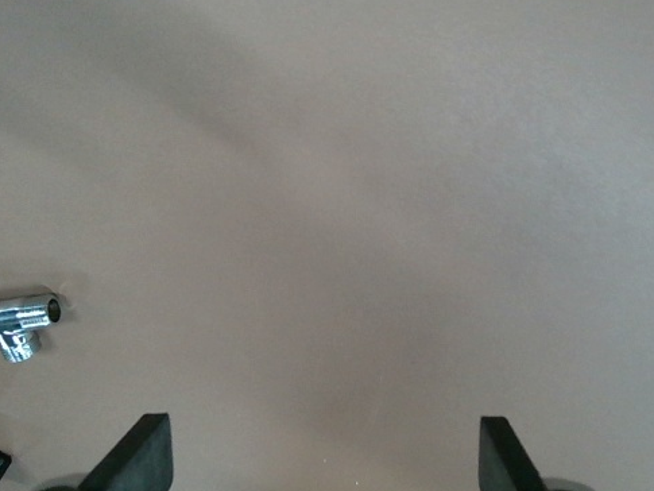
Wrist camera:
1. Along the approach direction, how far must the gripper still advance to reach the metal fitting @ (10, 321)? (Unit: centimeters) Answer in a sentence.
In the gripper's forward direction, the gap from the tips to the metal fitting @ (10, 321) measures 13.6 cm.
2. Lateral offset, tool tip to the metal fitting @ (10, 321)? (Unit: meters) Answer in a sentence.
I need to move sideways to line up with the metal fitting @ (10, 321), and the move is 0.191 m to the left.
